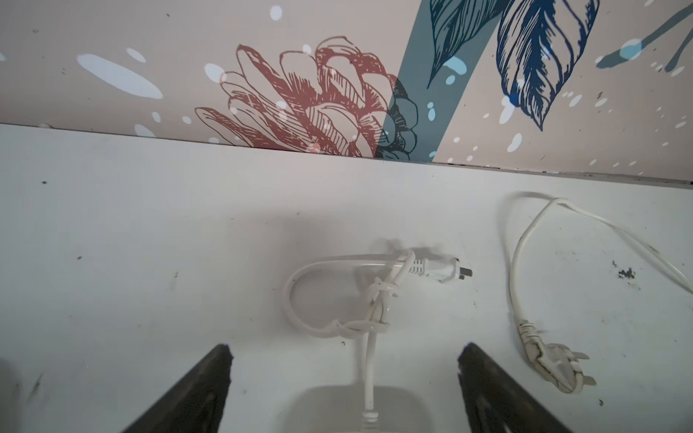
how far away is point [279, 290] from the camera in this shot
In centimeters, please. 21.5 centimeters.
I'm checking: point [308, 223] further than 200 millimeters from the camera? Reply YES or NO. YES
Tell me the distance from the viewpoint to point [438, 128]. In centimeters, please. I'd estimate 33.2 centimeters.
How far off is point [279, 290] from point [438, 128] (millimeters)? Close to 269 millimeters.
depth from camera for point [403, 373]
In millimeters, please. It's roughly 200 millimeters from the lens.
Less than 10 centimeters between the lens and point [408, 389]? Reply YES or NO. NO
